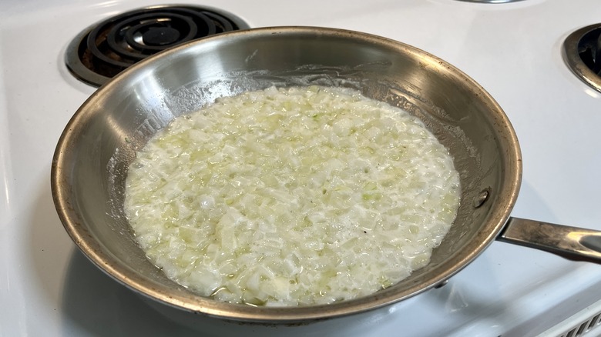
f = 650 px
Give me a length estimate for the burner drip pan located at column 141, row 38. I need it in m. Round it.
~0.16 m.

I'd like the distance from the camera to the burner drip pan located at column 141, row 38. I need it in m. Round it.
~0.60 m.

